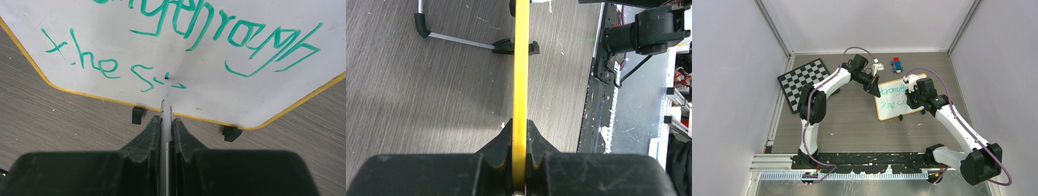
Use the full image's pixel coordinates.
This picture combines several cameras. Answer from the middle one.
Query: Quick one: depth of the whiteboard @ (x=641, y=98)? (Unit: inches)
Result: 23.7 in
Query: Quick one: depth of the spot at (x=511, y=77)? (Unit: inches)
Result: 11.8 in
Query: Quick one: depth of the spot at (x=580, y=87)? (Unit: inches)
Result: 16.1 in
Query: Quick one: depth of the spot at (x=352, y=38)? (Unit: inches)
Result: 7.4 in
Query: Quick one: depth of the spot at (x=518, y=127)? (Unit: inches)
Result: 3.4 in
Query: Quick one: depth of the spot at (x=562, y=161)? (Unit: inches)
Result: 1.3 in
